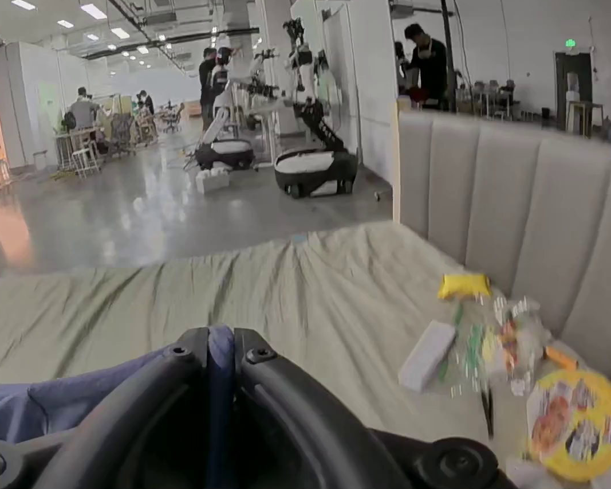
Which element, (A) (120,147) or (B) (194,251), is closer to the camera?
(B) (194,251)

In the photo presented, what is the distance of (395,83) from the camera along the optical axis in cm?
225.6

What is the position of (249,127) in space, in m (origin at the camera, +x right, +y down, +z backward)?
(-0.769, -1.691, -4.454)

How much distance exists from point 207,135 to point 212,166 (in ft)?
1.388

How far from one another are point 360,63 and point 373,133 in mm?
699

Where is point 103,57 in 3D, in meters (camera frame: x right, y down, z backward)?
(-4.213, -4.021, -5.224)

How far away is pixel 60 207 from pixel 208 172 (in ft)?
6.185

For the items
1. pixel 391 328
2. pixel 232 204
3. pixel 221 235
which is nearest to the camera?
pixel 391 328

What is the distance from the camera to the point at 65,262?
1913 mm

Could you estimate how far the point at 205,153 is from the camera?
358.4 centimetres

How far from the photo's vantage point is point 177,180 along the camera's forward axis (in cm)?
365.8

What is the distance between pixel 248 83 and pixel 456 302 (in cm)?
245.5

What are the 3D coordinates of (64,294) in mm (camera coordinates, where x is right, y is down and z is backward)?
(-620, 157, -693)

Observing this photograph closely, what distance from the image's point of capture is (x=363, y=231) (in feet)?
3.289

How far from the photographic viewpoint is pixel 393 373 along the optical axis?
1.699 feet

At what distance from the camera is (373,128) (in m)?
2.940

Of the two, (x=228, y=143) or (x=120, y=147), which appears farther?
(x=120, y=147)

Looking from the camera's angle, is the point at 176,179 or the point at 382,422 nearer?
the point at 382,422

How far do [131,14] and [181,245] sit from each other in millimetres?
6499

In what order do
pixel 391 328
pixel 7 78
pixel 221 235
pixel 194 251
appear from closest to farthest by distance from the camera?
pixel 391 328 → pixel 194 251 → pixel 221 235 → pixel 7 78

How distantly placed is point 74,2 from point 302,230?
23.605 ft

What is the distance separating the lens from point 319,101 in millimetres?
2556

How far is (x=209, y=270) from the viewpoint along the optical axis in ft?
2.701
